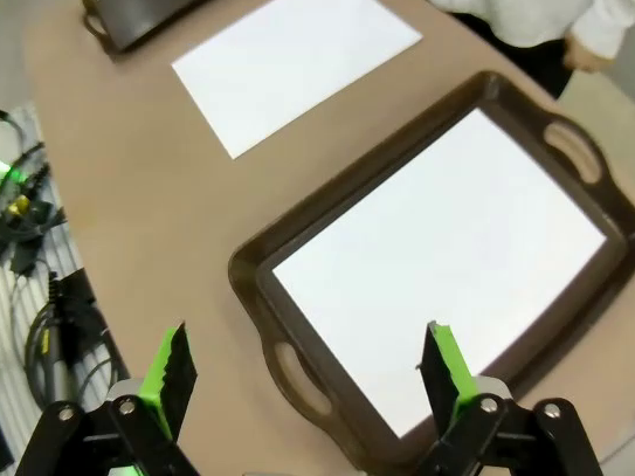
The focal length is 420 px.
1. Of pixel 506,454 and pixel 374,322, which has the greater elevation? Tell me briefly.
The one that's higher is pixel 506,454.
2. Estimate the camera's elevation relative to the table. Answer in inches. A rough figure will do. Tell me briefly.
The lens's height over the table is 17 inches.
